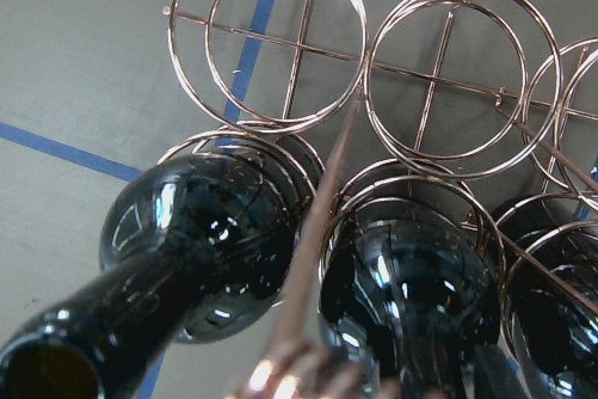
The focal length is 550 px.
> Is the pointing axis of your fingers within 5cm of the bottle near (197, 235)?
No
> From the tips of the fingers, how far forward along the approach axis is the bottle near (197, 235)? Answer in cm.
Approximately 1.9cm
